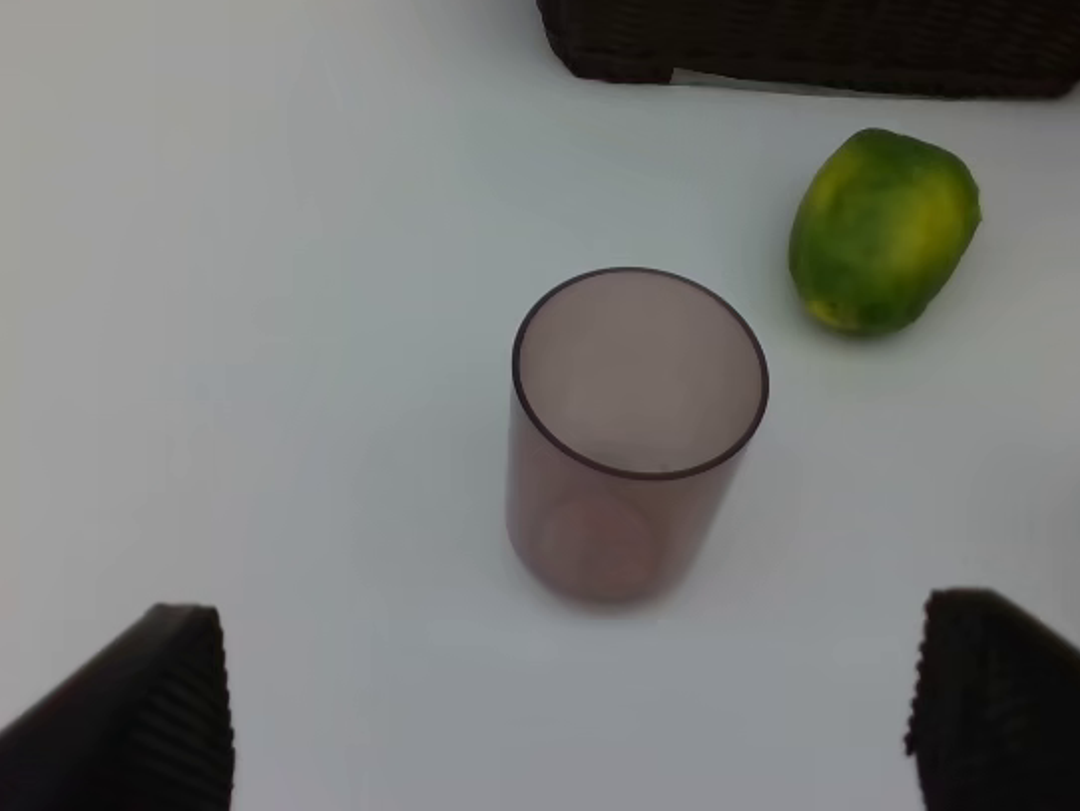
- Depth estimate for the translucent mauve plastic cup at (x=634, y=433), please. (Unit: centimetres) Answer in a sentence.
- In camera coordinates, the translucent mauve plastic cup at (x=634, y=433) has a depth of 38.6 cm.
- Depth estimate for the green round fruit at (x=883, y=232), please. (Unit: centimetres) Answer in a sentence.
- In camera coordinates, the green round fruit at (x=883, y=232) has a depth of 42.8 cm.
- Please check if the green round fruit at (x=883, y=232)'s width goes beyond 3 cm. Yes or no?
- yes
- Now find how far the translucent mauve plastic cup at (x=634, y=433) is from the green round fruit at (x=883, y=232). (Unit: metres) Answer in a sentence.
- Taking depth into account, the green round fruit at (x=883, y=232) and the translucent mauve plastic cup at (x=634, y=433) are 0.121 m apart.
